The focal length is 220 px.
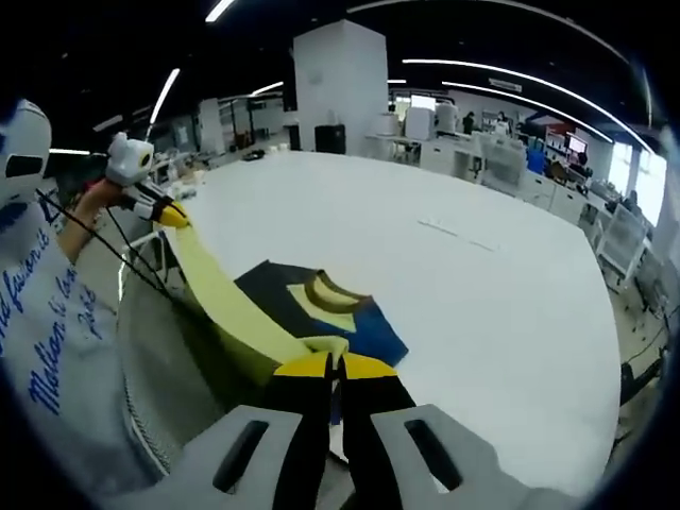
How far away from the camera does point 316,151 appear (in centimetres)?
282.7

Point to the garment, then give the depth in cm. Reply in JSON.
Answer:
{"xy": [319, 319], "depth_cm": 36.2}

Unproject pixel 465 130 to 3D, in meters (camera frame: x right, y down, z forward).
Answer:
(3.405, -3.299, 4.551)

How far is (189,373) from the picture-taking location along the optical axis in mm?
266

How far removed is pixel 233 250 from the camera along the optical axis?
1.786 ft

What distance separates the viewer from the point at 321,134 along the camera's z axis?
2.64m

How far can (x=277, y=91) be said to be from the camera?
508.4cm

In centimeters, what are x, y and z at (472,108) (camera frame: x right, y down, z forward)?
(383.2, -414.0, 450.1)

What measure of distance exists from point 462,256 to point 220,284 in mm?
503

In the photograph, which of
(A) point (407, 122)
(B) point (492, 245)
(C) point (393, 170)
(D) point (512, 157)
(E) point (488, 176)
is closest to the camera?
(B) point (492, 245)

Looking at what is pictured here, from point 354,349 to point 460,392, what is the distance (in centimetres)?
17.2

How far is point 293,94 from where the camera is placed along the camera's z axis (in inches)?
111.60

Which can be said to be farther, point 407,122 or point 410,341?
point 407,122

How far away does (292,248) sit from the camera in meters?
0.54

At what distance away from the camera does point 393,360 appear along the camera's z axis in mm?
287

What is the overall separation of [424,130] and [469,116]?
167.09 inches

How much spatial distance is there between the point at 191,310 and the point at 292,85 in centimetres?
369.0

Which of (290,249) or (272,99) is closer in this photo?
(290,249)
